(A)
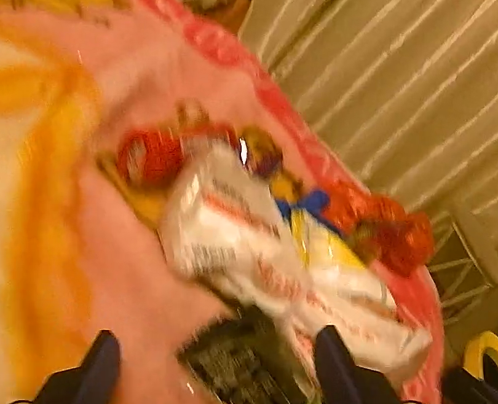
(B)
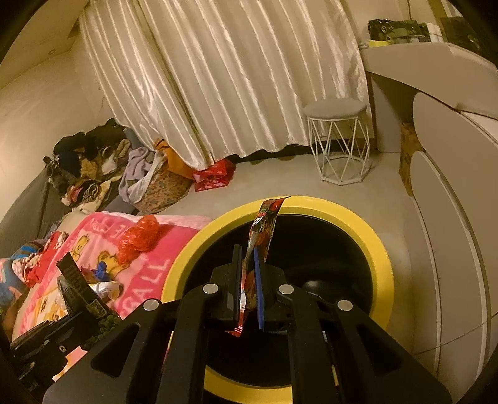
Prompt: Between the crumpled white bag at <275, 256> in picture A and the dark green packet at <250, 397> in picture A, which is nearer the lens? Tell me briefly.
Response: The dark green packet is closest.

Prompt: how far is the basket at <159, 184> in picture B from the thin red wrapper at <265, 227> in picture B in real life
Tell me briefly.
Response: About 146.9 cm.

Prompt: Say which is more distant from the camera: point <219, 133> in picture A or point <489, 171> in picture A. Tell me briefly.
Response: The farther one is point <489, 171> in picture A.

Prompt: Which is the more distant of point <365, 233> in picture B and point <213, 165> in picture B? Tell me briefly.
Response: Point <213, 165> in picture B, it's more distant.

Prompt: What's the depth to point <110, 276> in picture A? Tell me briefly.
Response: Close to 15.6 cm.

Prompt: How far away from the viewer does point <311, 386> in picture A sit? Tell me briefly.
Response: The camera is 16.6 cm from point <311, 386> in picture A.

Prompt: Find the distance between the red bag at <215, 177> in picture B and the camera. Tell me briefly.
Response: 153.3 cm from the camera.

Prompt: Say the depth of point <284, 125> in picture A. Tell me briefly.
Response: Close to 37.6 cm.

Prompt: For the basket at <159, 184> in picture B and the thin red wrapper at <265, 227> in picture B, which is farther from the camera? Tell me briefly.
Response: Looks like the basket.

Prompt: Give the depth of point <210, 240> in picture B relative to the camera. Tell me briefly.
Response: Point <210, 240> in picture B sits about 28.3 cm away.

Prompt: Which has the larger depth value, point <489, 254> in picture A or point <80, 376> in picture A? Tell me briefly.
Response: That's point <489, 254> in picture A.

